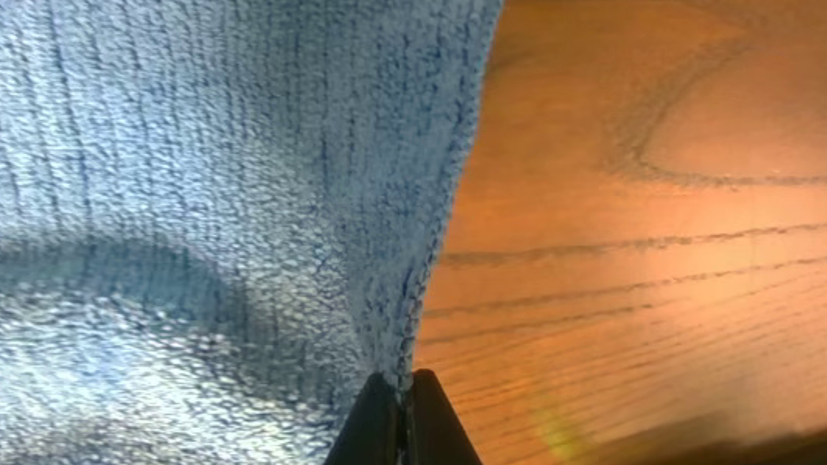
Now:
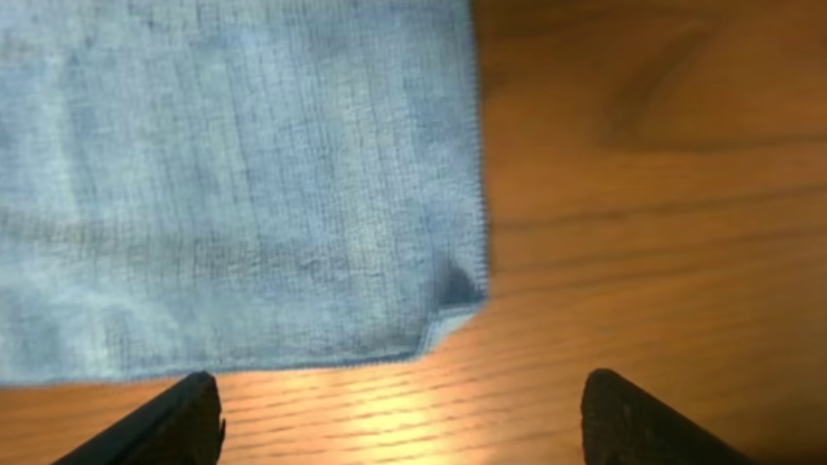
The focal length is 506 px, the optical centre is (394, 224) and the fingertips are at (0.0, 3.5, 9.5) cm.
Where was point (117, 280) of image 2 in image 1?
out of view
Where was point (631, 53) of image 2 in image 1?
[665, 54]
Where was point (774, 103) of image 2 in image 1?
[771, 139]
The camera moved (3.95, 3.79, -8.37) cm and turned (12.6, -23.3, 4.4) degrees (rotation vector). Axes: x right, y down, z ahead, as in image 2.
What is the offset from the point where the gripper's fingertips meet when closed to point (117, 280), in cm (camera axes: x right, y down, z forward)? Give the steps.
Same point in image 1: out of view, so can't triangulate
Depth ≈ 23.6 cm
Right of the camera ≈ -13.1 cm
Down from the camera ≈ 2.6 cm
From the fingertips = (right, down, depth) - fingertips = (-13.1, 2.6, 23.6) - (0.0, 3.5, 9.5) = (-13.1, -0.9, 14.1) cm
Is that point where the fingertips would close? no
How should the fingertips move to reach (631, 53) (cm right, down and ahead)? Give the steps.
Same point in image 1: (665, 54)
Lens distortion: small
With the camera's turn undone = (665, 54) rotated by (-12.6, 23.3, -4.4) degrees = (976, 96)
Parallax in x = 976 - 631 = 345 px
Pixels from centre = 976 - 394 = 582 px
Depth = (focal length × move right - pixels from centre × move ahead) / parallax = (506 × 3.95 - 582 × (-8.37)) / 345 = (1998.7 - (-4871.34)) / 345 = 6870.04 / 345 = 19.9 cm
Right of the camera = (x - centre x) × depth / focal length = (631 - 394) × 19.9 / 506 = 9.3 cm
Down from the camera = (y - centre y) × depth / focal length = (53 - 224) × 19.9 / 506 = -6.7 cm
From the fingertips = (right, down, depth) - fingertips = (9.3, -6.7, 19.9) - (0.0, 3.5, 9.5) = (9.3, -10.2, 10.4) cm
Is that point where the fingertips would close? no
